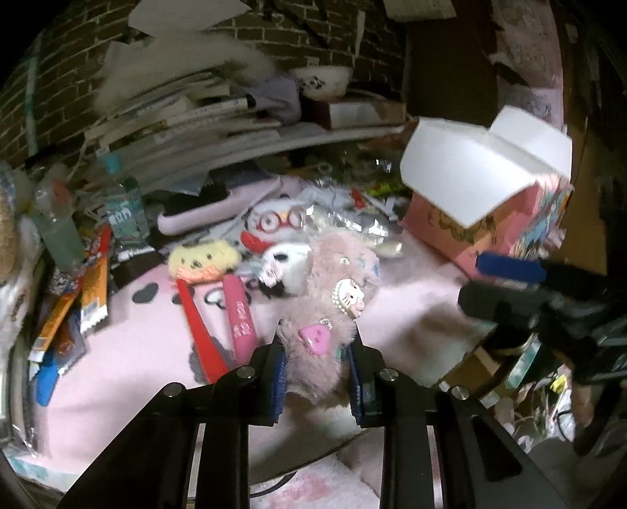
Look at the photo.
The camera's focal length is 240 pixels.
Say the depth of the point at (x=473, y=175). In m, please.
It's about 0.155 m away.
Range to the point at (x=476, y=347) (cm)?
It's about 15.9 cm away.
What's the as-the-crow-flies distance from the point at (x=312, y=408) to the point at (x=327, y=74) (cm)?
It's about 43.6 cm.
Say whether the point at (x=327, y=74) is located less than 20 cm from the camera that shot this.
Nope
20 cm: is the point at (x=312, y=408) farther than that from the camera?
Nope
